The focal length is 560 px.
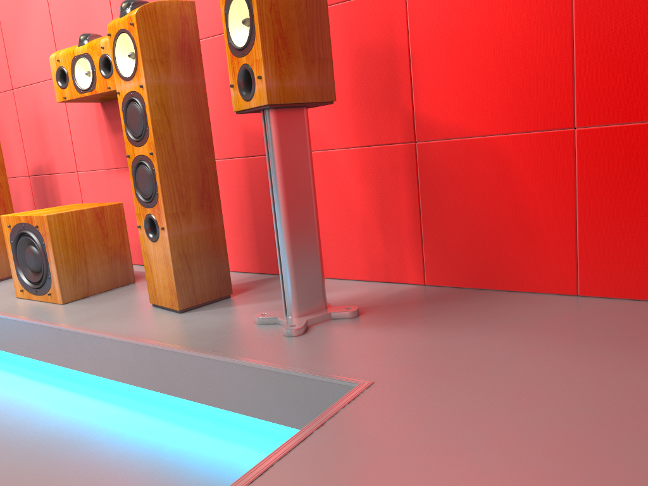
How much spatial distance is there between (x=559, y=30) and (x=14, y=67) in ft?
9.59

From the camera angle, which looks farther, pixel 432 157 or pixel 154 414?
pixel 432 157

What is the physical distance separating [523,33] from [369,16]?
0.52 m

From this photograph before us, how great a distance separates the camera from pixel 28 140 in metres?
3.25

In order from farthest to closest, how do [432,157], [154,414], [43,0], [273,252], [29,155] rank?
[29,155] > [43,0] > [273,252] > [432,157] > [154,414]

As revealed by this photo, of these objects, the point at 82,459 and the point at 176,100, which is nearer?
the point at 82,459

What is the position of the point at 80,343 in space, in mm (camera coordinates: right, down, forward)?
(-807, 335, 1860)

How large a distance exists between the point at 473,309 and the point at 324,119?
0.89 meters

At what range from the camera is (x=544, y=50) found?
5.30ft

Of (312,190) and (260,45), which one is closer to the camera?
(260,45)

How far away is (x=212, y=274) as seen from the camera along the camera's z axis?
2015mm

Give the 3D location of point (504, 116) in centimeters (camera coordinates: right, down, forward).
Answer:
(55, -39, 172)

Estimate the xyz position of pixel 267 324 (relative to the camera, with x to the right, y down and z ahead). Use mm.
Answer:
(-174, 249, 1721)

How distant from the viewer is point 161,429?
165 centimetres

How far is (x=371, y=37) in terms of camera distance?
1911mm

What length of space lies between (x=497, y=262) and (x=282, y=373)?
0.84 m

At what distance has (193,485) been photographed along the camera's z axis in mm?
1354

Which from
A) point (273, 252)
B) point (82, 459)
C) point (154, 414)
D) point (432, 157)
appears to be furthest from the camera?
point (273, 252)

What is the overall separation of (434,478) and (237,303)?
1224 millimetres

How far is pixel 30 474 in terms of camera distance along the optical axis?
1.47 meters

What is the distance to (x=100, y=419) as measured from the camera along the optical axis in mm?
1750

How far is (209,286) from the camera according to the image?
2008 mm

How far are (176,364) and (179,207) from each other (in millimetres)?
565
